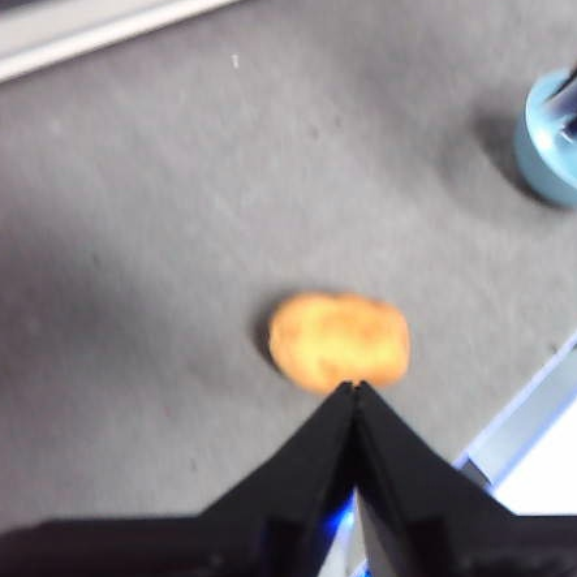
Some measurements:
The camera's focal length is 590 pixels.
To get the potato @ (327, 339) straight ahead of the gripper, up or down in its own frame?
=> down
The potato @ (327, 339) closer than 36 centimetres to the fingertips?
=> yes
